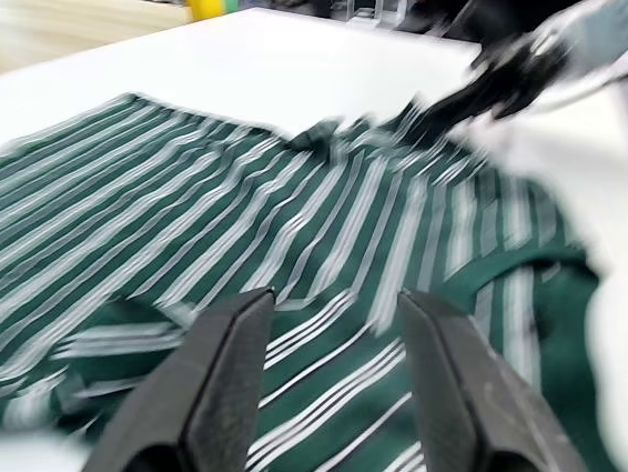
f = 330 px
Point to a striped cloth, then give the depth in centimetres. x=295, y=219, 24.9 centimeters
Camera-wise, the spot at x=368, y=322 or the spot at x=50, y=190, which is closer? the spot at x=368, y=322
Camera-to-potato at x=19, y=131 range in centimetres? not found
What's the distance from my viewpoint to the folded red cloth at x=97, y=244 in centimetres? no folded red cloth in this image
